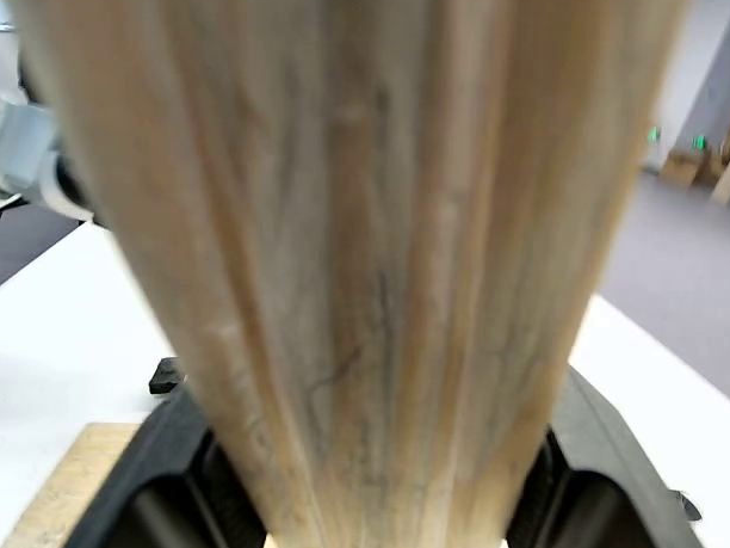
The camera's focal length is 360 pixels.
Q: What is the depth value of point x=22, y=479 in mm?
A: 224mm
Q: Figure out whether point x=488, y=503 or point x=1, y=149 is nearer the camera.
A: point x=488, y=503
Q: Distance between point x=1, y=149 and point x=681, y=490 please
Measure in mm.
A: 456mm
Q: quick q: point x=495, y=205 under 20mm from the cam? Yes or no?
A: no
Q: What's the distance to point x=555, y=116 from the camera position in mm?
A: 36mm
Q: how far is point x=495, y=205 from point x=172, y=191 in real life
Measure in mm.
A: 35mm
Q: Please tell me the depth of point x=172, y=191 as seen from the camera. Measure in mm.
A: 39mm
